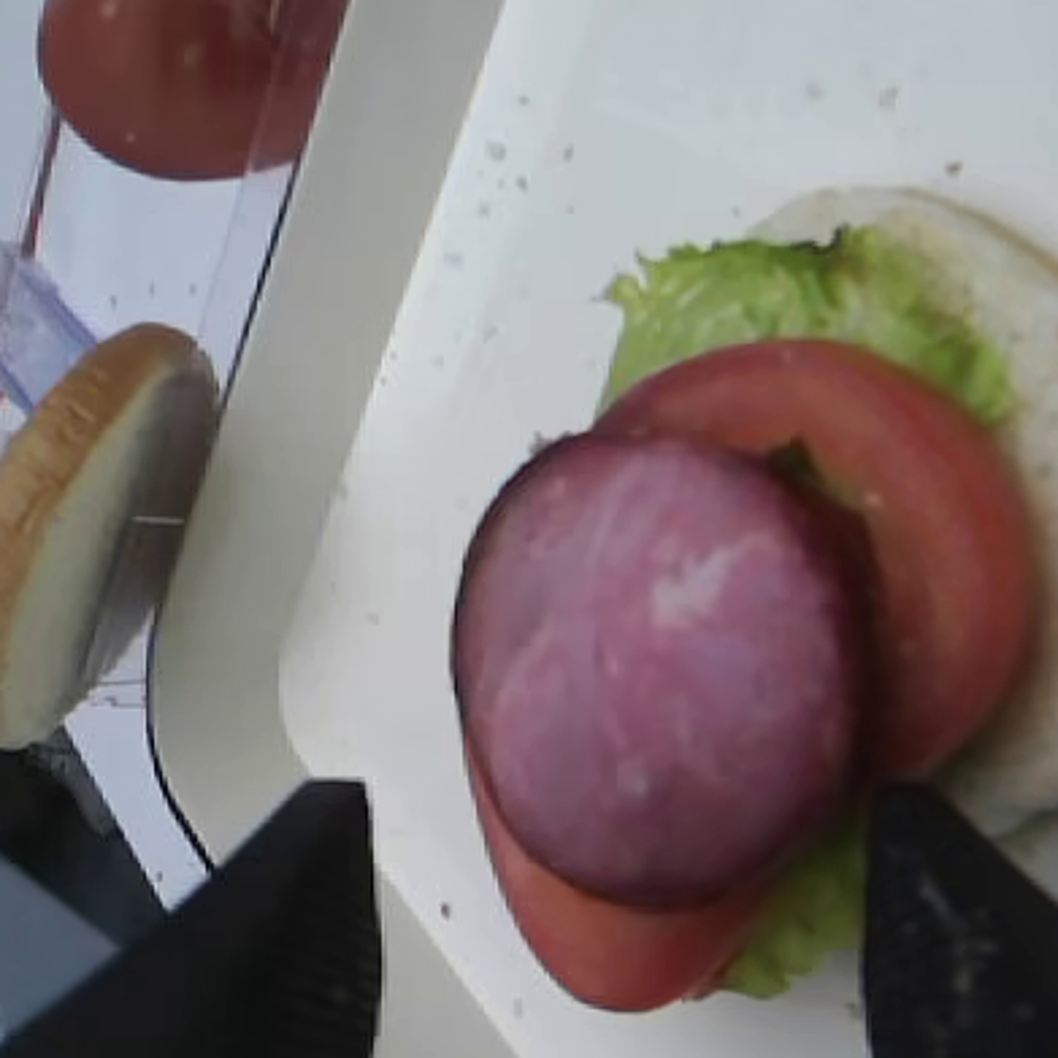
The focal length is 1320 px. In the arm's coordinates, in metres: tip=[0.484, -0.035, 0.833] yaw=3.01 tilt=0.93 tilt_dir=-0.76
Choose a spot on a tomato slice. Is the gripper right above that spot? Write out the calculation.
Tomato slice: at (921, 472)
Where the gripper would land: (767, 863)
Offset right in the image ≈ 0.014 m
Offset up in the image ≈ 0.039 m
Image right, in the arm's axes = (cos(yaw), sin(yaw)) = (cos(3.01), sin(3.01)) = (-0.991, 0.131)
Image up, in the arm's axes = (-sin(yaw), cos(yaw)) = (-0.131, -0.991)
Move = offset right × image right + offset up × image up = 0.014 × (-0.991, 0.131) + 0.039 × (-0.131, -0.991) = (-0.019, -0.037) m
Target = tip + move = (0.484, -0.035) + (-0.019, -0.037) = (0.465, -0.072) m
Length of the move = √((-0.019)² + (-0.037)²) = 0.042 m
Lined up (within 0.02 m)? 0.042 ≥ 0.02, so no
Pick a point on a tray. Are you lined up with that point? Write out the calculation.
Tray: at (661, 74)
Where the gripper would land: (767, 863)
Offset right in the image ≈ -0.051 m
Offset up in the image ≈ 0.111 m
Image right, in the arm's axes = (cos(yaw), sin(yaw)) = (cos(3.01), sin(3.01)) = (-0.991, 0.131)
Image up, in the arm's axes = (-sin(yaw), cos(yaw)) = (-0.131, -0.991)
Move = offset right × image right + offset up × image up = -0.051 × (-0.991, 0.131) + 0.111 × (-0.131, -0.991) = (0.036, -0.117) m
Target = tip + move = (0.484, -0.035) + (0.036, -0.117) = (0.520, -0.152) m
Length of the move = √(0.036² + (-0.117)²) = 0.122 m
Lined up (within 0.02 m)? 0.122 ≥ 0.02, so no
